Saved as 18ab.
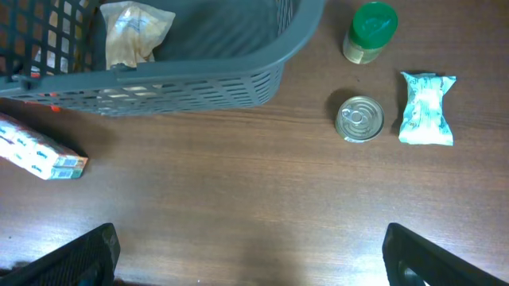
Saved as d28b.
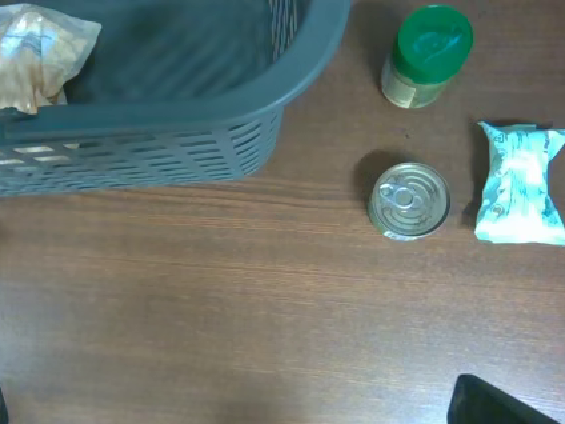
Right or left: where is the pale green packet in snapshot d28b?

Right

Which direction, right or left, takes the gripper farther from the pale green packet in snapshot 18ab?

Left

